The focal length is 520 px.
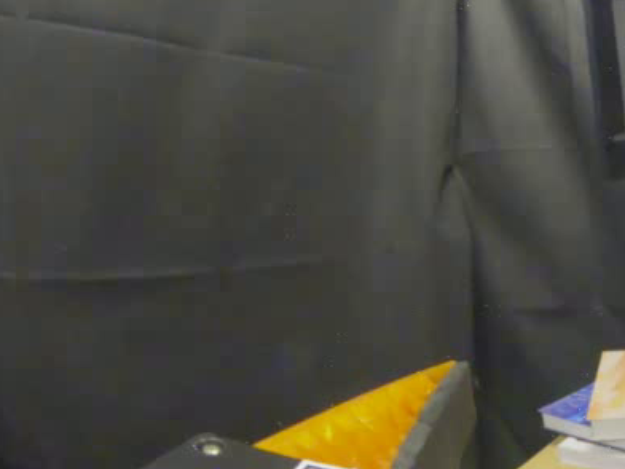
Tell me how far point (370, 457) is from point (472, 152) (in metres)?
1.12

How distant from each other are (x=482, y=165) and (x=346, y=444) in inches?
43.42

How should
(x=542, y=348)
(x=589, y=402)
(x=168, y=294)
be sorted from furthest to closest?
(x=542, y=348) → (x=168, y=294) → (x=589, y=402)

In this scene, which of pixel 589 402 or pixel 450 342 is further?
pixel 450 342

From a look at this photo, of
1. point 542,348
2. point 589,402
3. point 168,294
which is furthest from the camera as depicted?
point 542,348

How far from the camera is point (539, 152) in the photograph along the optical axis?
1.01m

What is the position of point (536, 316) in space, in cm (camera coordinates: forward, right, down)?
(109.2, 49.0, 22.9)

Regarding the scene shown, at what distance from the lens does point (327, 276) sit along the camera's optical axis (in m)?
0.99

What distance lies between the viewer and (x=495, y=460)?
1.27 meters

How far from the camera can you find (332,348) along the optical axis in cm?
99.1

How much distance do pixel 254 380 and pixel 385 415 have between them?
32.66 inches

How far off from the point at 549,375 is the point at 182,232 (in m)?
0.87

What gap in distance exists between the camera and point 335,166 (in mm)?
993

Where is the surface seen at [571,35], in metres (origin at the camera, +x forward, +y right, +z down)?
(0.928, 0.549, -0.496)

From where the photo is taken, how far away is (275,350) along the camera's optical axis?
93.5cm

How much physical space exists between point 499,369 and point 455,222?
1.443ft

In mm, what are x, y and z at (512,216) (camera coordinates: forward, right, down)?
(1086, 448, -43)

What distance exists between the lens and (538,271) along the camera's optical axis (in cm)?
106.7

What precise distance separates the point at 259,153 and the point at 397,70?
0.40 metres

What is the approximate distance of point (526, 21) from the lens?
100.3cm

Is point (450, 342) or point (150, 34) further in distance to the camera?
point (450, 342)

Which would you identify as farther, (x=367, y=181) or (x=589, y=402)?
(x=367, y=181)

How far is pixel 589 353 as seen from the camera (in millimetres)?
1017
